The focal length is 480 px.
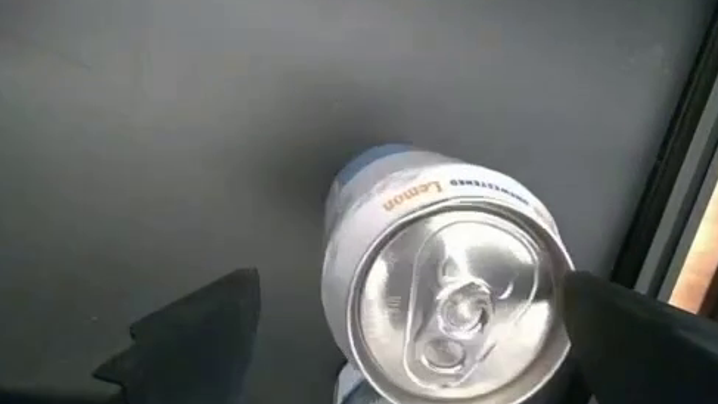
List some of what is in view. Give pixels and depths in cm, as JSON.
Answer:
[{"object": "blue-and-silver lemon can", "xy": [447, 295], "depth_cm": 11.2}]

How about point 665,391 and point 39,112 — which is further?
point 39,112

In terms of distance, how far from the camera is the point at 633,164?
23.2cm

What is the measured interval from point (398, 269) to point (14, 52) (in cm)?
20.5

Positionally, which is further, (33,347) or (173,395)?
(33,347)

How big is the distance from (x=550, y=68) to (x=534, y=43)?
0.014m

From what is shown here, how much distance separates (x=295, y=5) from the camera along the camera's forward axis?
0.213m

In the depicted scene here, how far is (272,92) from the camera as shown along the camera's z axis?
0.218m

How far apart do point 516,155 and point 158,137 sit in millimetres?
169

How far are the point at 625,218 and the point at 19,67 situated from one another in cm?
29.4

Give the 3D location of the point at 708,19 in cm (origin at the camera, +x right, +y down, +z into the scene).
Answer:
(16.6, -8.7, 22.1)

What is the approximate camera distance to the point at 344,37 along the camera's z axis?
0.216 metres

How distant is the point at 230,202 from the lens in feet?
0.743

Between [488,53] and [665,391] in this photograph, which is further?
[488,53]

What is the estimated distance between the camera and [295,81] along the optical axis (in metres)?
0.218

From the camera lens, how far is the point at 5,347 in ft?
0.766

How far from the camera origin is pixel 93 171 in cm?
22.1

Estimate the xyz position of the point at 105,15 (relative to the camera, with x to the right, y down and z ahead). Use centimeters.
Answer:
(-11.1, -8.2, 21.0)
